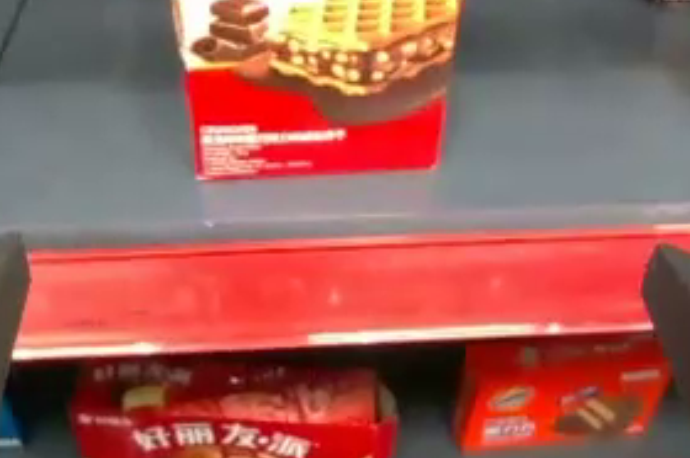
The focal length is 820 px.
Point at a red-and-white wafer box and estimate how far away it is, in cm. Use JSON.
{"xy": [314, 6], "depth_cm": 27.0}
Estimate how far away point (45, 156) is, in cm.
33.0
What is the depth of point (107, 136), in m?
0.340
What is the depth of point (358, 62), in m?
0.286
